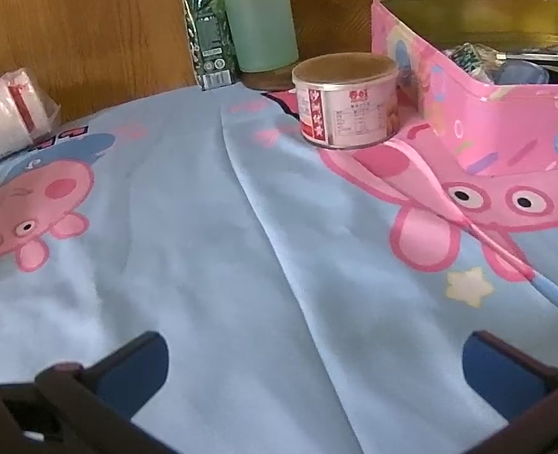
est. distance the green carton at <209, 42> to the open pink Macaron biscuit tin at <551, 133> = 0.382 m
depth at the small round can at <348, 102> = 0.330 m
farther item, the spot at pixel <347, 407> vs the green cup at <261, 29> = the green cup at <261, 29>
depth to the open pink Macaron biscuit tin at <551, 133> = 0.278 m
range to the green carton at <209, 42> = 0.508 m
the spot at pixel <156, 23> vs the spot at pixel <274, 418> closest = the spot at pixel <274, 418>
the green cup at <261, 29> to the spot at pixel <542, 234> straight line = 0.391 m
